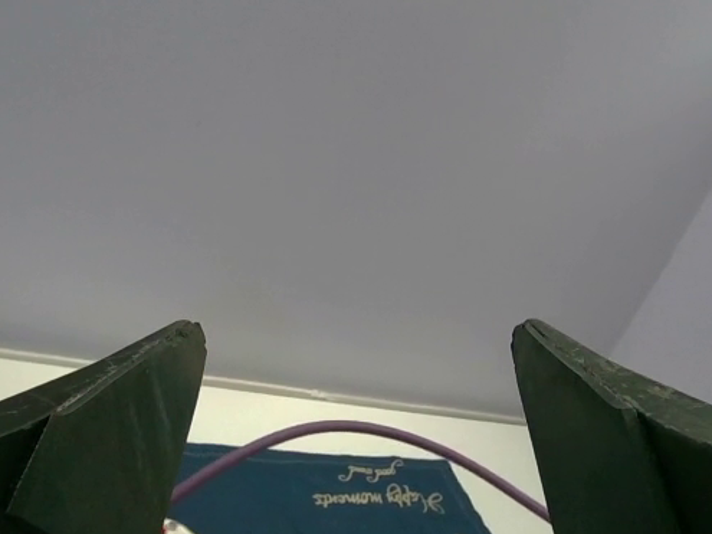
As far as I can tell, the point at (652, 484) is 75mm from the camera.
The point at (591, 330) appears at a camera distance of 1030mm.
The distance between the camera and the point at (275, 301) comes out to 824mm.
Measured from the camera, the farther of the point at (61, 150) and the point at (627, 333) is the point at (627, 333).
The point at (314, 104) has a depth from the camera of 708mm.
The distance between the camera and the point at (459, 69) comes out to 734mm.
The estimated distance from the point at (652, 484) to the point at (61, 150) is 714mm.
